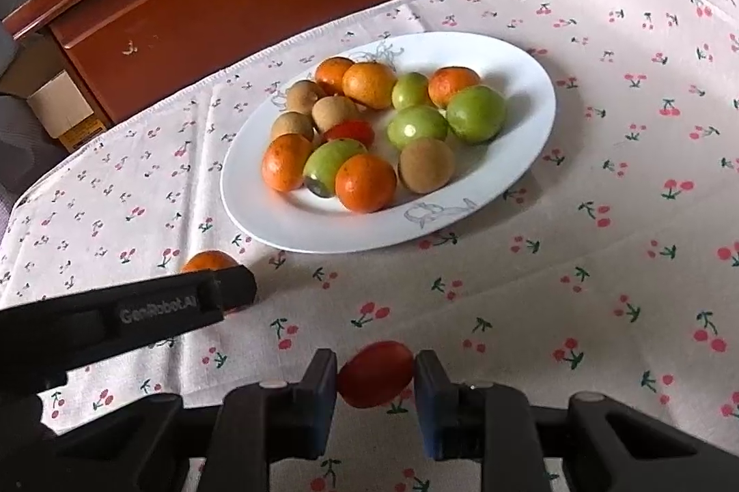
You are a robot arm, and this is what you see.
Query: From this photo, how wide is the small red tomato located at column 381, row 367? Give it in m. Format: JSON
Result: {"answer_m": 0.022}
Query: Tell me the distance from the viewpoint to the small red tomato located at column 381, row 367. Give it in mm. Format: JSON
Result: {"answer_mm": 134}
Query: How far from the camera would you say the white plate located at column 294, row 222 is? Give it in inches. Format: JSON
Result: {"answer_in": 10.2}
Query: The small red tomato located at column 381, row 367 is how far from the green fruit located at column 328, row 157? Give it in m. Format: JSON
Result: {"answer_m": 0.148}
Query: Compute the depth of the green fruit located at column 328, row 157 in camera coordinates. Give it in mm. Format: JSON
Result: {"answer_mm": 258}
